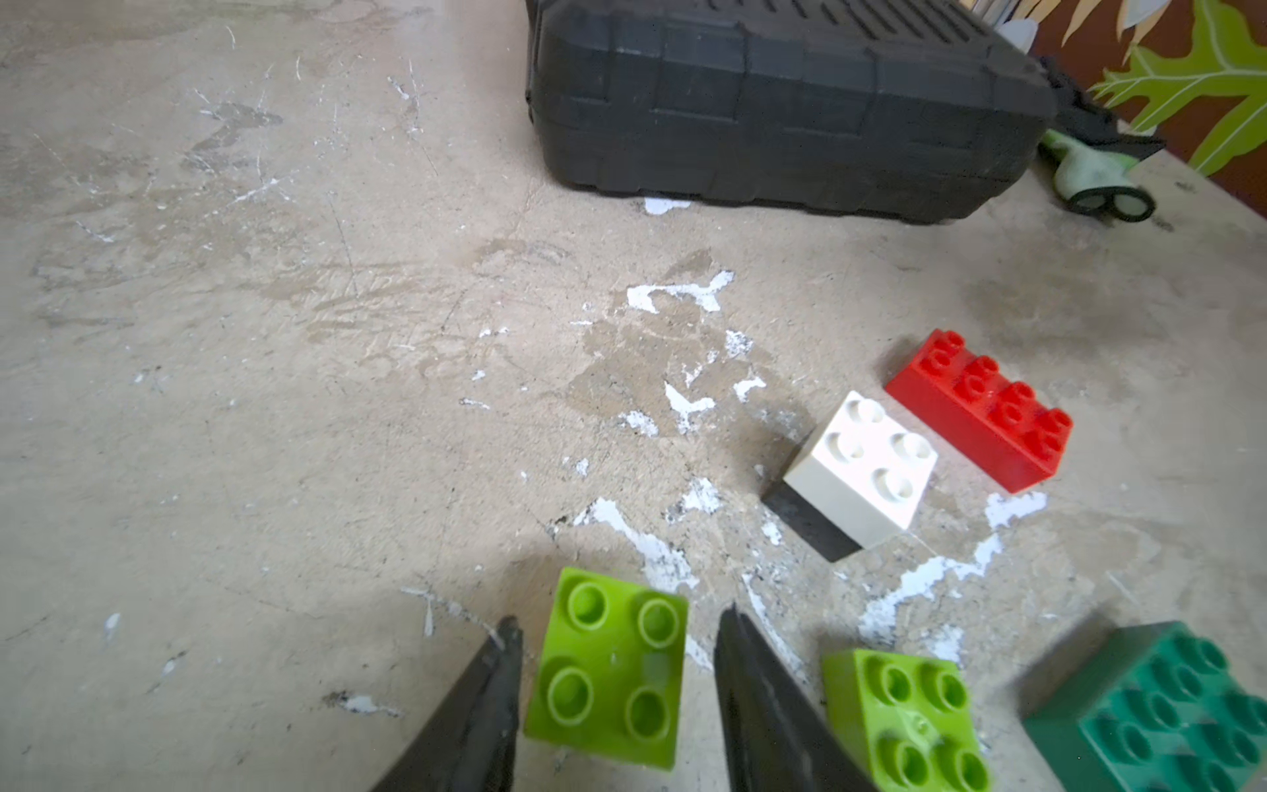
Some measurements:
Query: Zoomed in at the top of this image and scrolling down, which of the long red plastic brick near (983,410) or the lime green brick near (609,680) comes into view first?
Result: The long red plastic brick.
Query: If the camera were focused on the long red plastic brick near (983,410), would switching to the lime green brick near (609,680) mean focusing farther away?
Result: No.
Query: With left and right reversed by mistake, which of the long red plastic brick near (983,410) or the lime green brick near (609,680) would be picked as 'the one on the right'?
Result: The lime green brick.
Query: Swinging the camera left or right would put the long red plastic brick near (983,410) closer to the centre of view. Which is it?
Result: Right.
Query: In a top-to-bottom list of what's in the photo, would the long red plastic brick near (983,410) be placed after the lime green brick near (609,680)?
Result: No.
